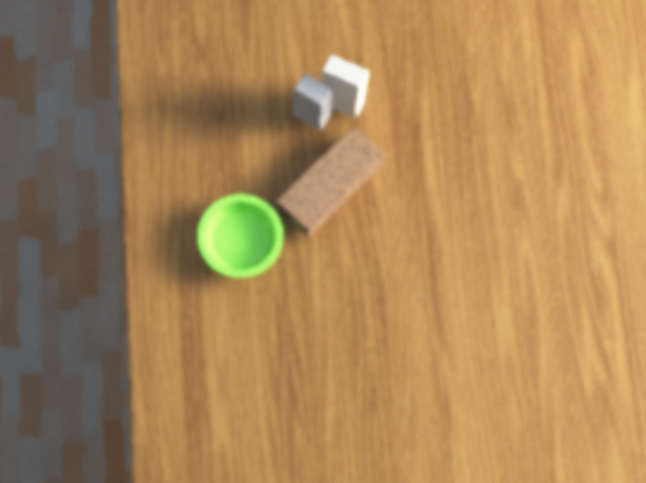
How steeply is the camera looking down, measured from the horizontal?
About 76°
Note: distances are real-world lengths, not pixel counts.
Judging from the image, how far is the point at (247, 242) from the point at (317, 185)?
About 6.7 cm
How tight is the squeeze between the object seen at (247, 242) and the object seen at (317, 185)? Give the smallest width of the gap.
About 0.6 cm
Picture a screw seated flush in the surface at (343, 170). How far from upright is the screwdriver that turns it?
About 1°
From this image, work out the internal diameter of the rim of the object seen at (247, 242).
About 5.3 cm
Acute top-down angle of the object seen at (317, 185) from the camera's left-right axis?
About 46°
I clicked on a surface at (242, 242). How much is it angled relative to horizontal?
About 0°
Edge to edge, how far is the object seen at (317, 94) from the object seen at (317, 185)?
About 2.0 cm
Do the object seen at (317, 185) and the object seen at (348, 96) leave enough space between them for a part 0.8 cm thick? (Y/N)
Y
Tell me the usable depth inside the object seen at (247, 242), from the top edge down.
About 1.3 cm
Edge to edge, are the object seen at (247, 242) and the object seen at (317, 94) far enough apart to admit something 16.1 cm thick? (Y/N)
N
